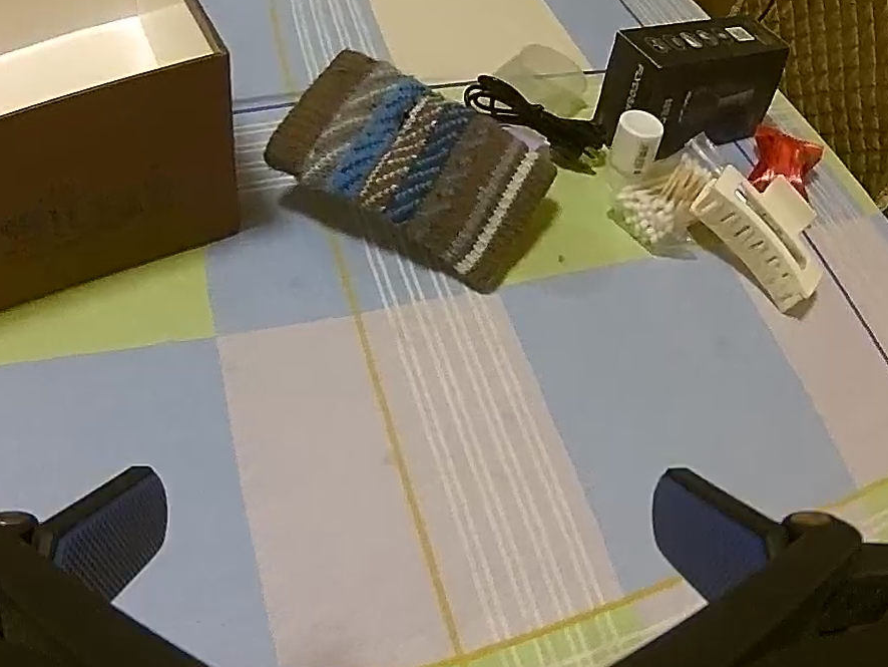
Give me the longest visible dimension of the striped knit sock. Report lengths in millimeters. Leave out the unit. Answer: 136
What's the z-distance of the striped knit sock from the camera in millimeters? Leave out the unit. Answer: 377
